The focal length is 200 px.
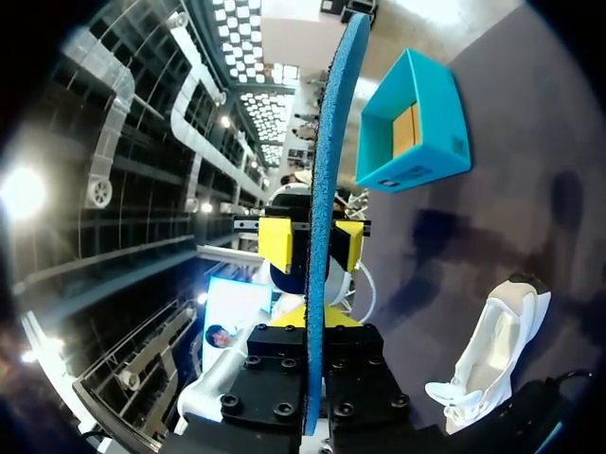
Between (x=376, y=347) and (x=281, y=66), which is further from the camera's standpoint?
(x=281, y=66)

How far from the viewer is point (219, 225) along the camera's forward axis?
7271 millimetres

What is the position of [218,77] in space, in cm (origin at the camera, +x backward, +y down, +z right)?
(-462.8, -531.7, -335.4)

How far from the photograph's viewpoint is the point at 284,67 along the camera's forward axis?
4630 millimetres

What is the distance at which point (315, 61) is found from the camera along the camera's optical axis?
4.256 meters

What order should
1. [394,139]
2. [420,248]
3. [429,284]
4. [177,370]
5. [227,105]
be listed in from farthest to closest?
[227,105] → [177,370] → [394,139] → [420,248] → [429,284]

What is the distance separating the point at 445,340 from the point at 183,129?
6278mm

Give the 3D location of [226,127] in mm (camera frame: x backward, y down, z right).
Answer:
(-6116, -3911, -3325)

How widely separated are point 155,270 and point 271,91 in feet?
22.643

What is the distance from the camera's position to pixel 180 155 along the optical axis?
4.737m

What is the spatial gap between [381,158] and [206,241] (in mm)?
7466

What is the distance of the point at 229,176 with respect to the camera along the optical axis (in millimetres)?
7098

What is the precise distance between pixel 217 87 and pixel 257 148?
10.305 ft

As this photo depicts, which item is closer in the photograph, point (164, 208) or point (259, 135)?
point (164, 208)

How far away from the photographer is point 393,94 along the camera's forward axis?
18.62 inches

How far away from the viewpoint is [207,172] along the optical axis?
6246 mm

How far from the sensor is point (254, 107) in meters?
6.320

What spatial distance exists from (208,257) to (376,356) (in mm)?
7249

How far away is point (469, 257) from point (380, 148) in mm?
496

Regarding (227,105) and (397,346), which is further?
(227,105)

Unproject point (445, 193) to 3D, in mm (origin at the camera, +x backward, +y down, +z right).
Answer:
(-389, -91, 300)

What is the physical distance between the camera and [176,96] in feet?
10.767

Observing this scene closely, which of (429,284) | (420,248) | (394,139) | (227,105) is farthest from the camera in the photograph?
(227,105)
